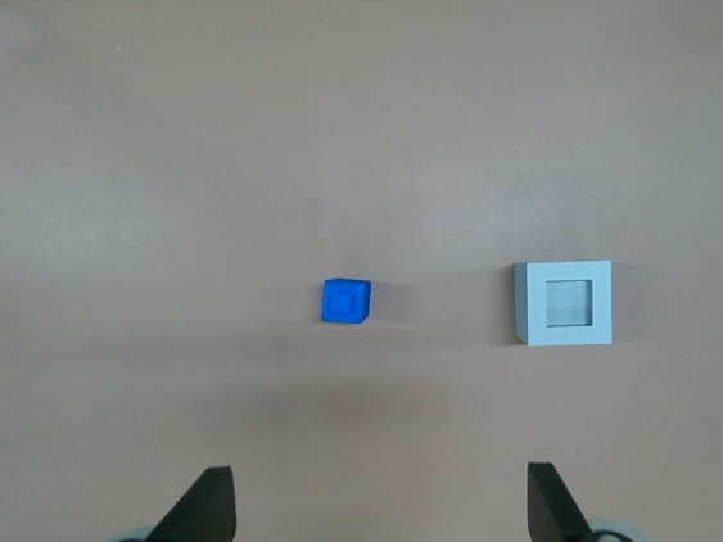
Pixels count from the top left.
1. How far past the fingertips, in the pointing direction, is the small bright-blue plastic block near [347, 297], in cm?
Still 38.0 cm.
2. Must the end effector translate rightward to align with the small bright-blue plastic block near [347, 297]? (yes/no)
no
